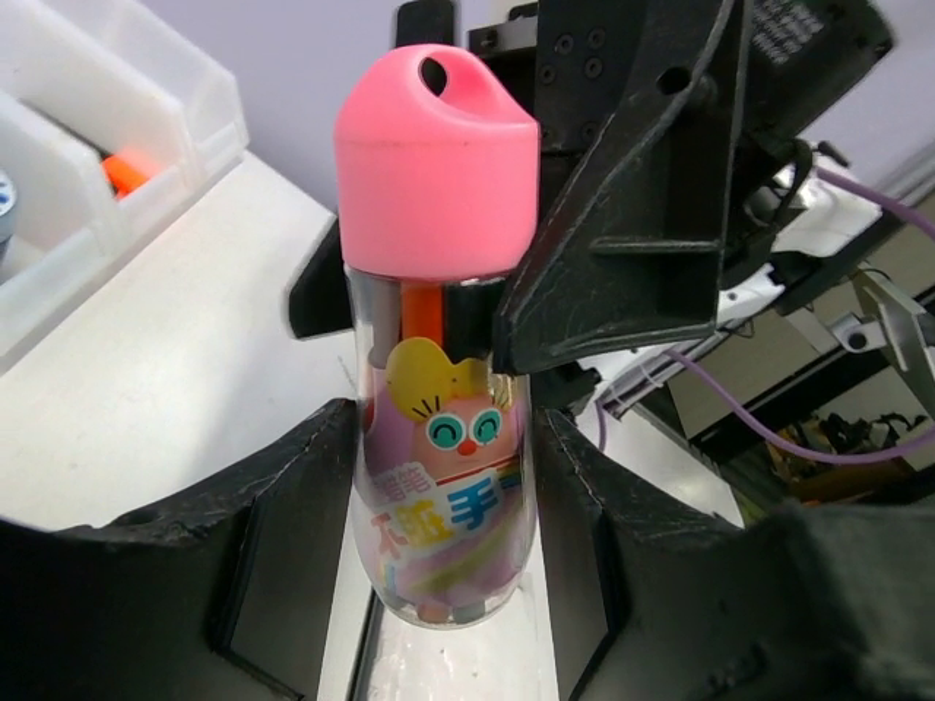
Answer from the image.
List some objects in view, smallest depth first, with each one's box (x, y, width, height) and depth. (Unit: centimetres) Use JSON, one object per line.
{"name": "orange object", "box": [402, 282, 42, 64], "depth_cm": 11.8}
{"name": "silver round object", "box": [0, 169, 18, 94], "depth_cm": 30.8}
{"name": "white plastic bin", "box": [0, 0, 247, 374], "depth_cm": 43.0}
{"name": "orange object", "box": [102, 155, 47, 44], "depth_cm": 45.6}

